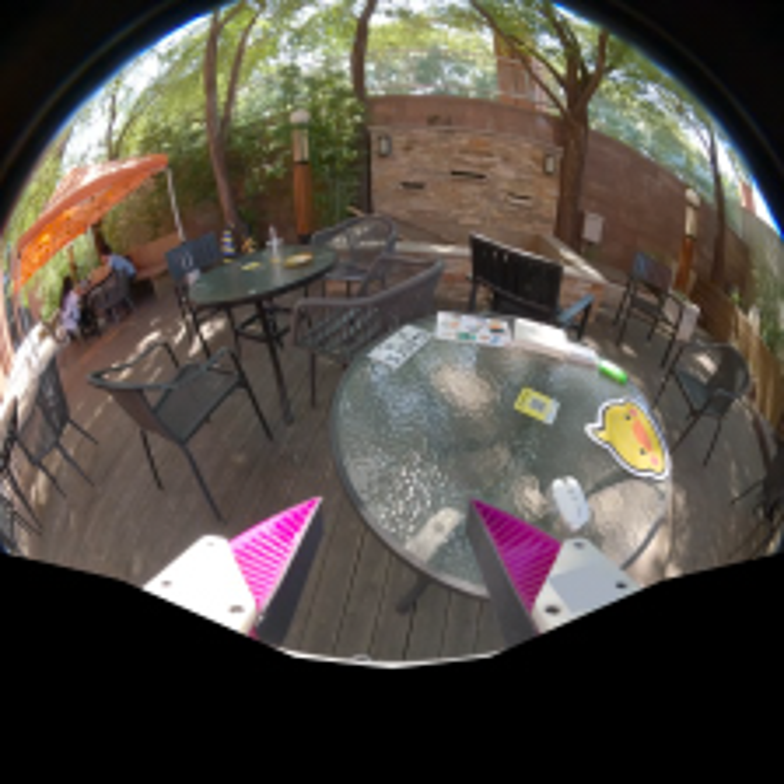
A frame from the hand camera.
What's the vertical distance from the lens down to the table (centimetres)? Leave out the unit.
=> 40.1
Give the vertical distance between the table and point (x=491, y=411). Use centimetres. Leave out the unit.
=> 0.0
